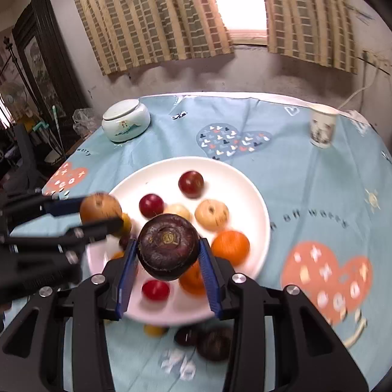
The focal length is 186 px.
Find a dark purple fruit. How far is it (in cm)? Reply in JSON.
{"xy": [168, 246], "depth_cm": 10.7}
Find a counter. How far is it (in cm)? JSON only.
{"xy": [308, 181], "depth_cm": 24.9}
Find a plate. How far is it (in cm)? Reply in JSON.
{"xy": [256, 205], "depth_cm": 22.3}
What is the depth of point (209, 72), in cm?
86.6
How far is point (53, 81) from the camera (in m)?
1.073
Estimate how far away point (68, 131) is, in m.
1.433
